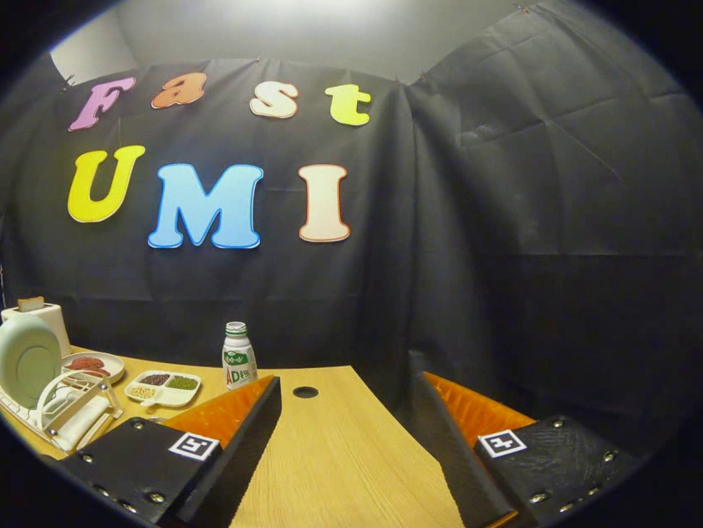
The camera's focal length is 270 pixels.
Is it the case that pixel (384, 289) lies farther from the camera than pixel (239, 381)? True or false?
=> True.
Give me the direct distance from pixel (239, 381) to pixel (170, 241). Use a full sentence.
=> The Euclidean distance from pixel (239, 381) to pixel (170, 241) measures 559 millimetres.
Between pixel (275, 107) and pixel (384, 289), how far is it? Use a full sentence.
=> The distance of pixel (384, 289) from pixel (275, 107) is about 888 millimetres.
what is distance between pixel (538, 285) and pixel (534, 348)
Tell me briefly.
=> Straight-line distance, pixel (538, 285) to pixel (534, 348): 164 millimetres.
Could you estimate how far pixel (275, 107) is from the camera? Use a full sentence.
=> The distance between the lens and pixel (275, 107) is 866 millimetres.
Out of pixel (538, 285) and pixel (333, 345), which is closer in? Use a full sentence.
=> From the camera's viewpoint, the closer of pixel (538, 285) and pixel (333, 345) is pixel (538, 285).
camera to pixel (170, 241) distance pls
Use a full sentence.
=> Pixel (170, 241) sits 699 millimetres from the camera.
